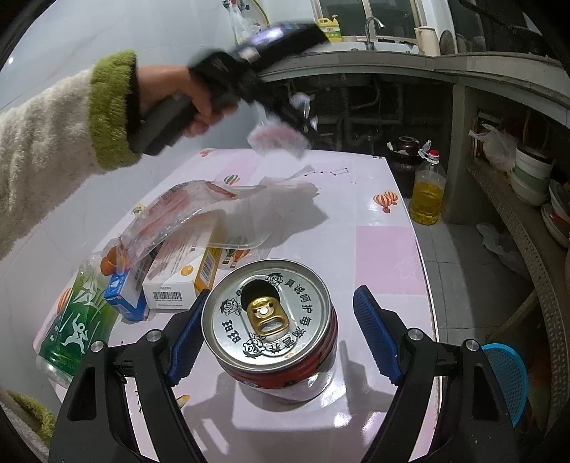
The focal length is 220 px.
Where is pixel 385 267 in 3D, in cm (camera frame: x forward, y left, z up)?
(20.5, -10.3, -3.7)

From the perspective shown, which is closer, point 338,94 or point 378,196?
point 378,196

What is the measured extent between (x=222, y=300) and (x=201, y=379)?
0.371ft

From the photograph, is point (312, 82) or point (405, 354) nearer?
point (405, 354)

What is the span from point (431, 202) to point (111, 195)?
1.20 metres

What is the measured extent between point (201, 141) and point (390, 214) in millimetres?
715

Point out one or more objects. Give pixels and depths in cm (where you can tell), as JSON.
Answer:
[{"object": "green-labelled bottle", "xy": [75, 320]}, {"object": "blue box", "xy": [125, 296], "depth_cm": 17.6}, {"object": "white-and-orange box", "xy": [181, 284], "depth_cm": 19.3}, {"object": "oil bottle", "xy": [425, 193], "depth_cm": 85.5}]

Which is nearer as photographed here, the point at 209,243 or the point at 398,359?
the point at 398,359

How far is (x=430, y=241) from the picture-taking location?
82.6 centimetres

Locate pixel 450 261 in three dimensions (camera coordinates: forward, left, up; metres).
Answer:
(0.716, -0.689, -0.122)

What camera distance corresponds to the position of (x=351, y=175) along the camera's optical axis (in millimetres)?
368

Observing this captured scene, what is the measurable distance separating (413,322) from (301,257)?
5.34 inches

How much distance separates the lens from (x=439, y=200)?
84.1cm

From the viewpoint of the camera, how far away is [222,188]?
23.9cm

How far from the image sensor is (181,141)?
0.63m

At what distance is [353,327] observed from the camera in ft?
0.54

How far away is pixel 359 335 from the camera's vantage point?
158 millimetres

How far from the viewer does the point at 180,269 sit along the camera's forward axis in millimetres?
207
